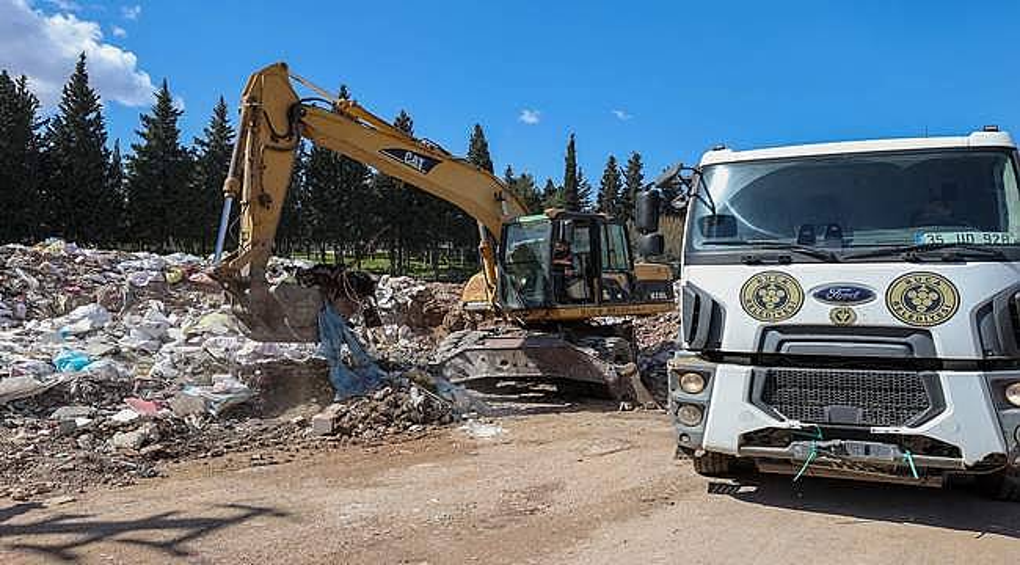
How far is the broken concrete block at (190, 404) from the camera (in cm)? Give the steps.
Endpoints: (169, 404), (207, 405)
Actual span ≈ 37.0 cm
Apparent span = √((207 − 169)² + (405 − 404)²) = 38 px
Focal length ≈ 790 px
Distance = focal length × actual span / apparent span = 790 × 37.0 / 38 = 769.2 cm
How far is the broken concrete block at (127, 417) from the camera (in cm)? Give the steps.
Endpoints: (110, 421), (140, 414)
Actual span ≈ 28.2 cm
Apparent span = √((140 − 110)² + (421 − 414)²) = 31 px
Distance = focal length × actual span / apparent span = 790 × 28.2 / 31 = 718.6 cm
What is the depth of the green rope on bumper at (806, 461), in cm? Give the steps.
Endpoints: (811, 441), (798, 481)
Actual span ≈ 25.1 cm
Apparent span = √((811 − 798)² + (481 − 441)²) = 42 px
Distance = focal length × actual span / apparent span = 790 × 25.1 / 42 = 472.1 cm
